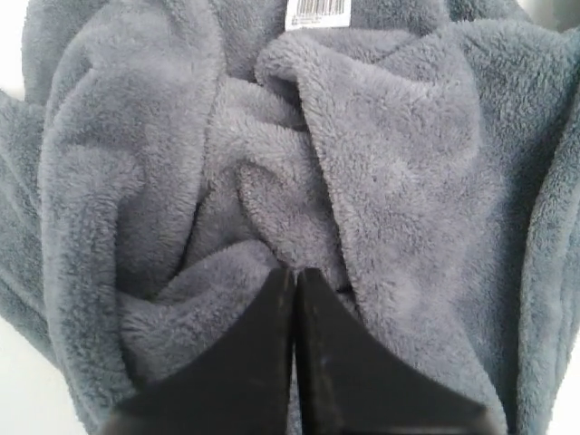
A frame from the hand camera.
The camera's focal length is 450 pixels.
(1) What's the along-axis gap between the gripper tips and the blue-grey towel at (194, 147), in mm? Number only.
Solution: 96
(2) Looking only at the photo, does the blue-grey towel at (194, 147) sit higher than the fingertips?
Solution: yes
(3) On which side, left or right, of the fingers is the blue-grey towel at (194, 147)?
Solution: left
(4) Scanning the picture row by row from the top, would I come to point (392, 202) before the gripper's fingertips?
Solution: yes
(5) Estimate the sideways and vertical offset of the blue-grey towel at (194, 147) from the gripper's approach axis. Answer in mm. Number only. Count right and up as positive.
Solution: [-43, 25]
